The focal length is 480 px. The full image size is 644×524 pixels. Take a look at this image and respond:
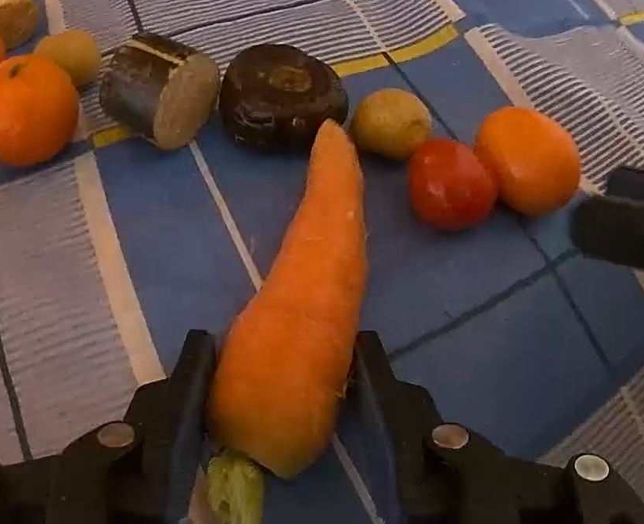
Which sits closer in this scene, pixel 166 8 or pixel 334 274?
pixel 334 274

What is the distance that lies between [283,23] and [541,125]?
0.117 m

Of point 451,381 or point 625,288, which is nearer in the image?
point 451,381

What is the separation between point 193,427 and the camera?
0.290ft

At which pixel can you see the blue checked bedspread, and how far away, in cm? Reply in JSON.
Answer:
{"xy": [519, 48], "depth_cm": 19.1}

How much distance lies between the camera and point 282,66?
0.152 metres

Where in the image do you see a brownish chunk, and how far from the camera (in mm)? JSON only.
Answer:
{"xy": [7, 9], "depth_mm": 148}

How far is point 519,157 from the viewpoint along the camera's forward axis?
14.5 centimetres

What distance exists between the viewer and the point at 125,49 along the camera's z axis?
132mm

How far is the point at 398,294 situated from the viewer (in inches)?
5.62

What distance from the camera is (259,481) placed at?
0.098 m

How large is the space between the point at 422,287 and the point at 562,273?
2.15 inches

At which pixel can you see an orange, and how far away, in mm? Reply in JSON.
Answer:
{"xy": [527, 161], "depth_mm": 144}

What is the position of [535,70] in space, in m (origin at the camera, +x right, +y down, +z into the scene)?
(0.097, -0.083, 0.187)

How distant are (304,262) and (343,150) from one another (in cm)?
4.3

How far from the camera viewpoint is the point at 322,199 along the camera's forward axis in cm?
13.3

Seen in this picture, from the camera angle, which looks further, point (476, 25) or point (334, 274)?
point (476, 25)

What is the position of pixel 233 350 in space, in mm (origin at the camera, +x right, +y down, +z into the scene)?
(-19, 20, 105)

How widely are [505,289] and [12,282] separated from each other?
155 mm

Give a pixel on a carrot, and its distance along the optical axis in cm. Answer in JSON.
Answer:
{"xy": [304, 314], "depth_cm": 11.0}

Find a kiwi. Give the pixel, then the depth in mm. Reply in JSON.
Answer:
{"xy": [390, 124], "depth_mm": 152}

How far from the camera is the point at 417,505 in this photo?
0.068 metres

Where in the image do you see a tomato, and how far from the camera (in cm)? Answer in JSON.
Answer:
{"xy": [451, 185], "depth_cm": 14.3}
